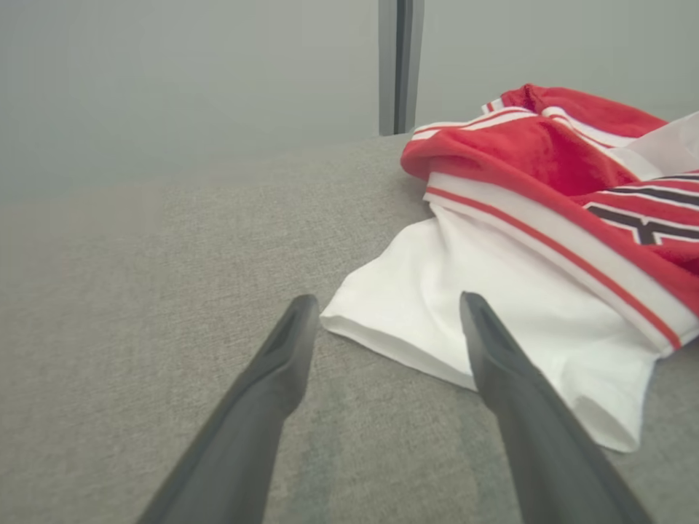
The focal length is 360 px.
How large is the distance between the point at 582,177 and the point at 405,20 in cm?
44.6

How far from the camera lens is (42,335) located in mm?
163

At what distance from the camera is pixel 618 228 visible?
138 mm

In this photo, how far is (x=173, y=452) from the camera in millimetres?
122

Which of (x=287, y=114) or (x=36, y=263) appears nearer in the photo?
(x=36, y=263)

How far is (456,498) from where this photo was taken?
0.342 feet

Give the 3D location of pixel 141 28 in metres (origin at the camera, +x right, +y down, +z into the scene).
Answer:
(-0.234, -0.263, 0.418)

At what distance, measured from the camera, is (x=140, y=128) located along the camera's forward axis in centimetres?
48.7

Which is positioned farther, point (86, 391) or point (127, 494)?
point (86, 391)

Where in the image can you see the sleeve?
(497, 306)

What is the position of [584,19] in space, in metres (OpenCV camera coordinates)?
(0.388, -0.406, 0.535)

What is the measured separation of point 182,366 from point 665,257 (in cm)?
18.4

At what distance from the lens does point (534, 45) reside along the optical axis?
1.809 ft

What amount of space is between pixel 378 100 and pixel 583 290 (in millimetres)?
504

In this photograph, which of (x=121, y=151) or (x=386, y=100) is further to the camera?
(x=386, y=100)

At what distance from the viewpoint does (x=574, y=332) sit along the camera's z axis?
12.8 cm

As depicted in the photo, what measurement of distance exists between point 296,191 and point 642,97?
0.82 metres

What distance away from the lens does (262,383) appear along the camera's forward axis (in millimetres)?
76
